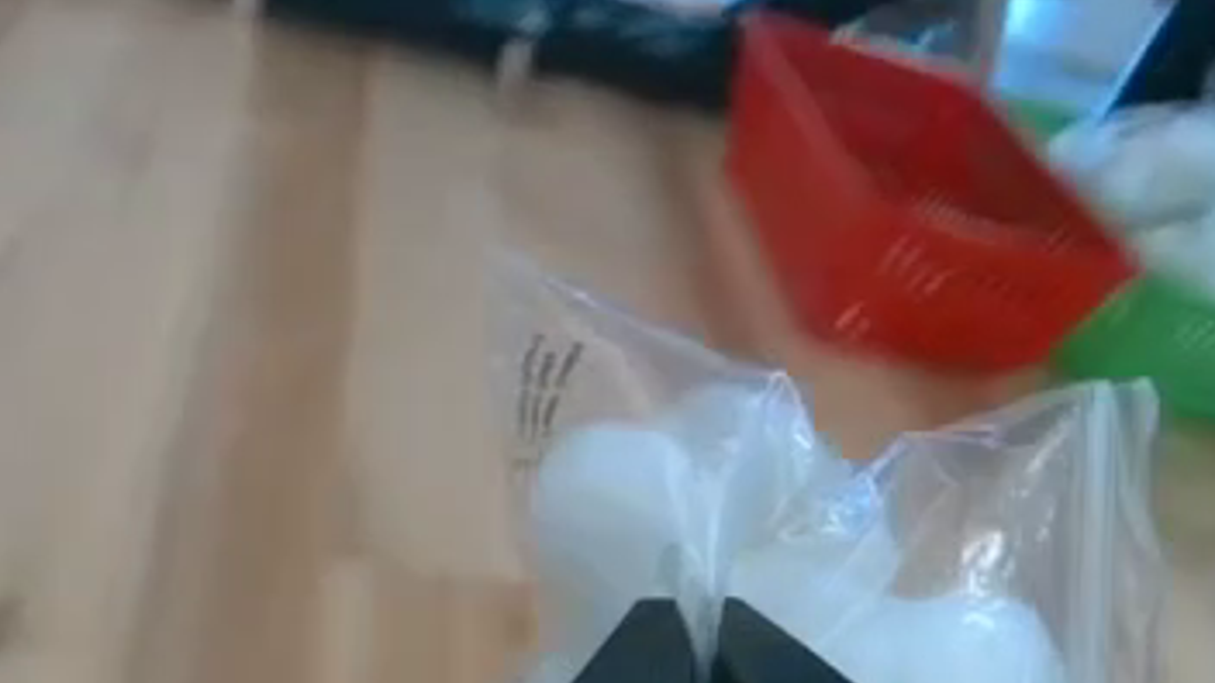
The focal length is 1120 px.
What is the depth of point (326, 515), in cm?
24.9
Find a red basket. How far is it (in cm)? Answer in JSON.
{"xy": [944, 256], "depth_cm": 35.8}
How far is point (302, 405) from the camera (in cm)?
27.4
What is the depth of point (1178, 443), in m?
0.410
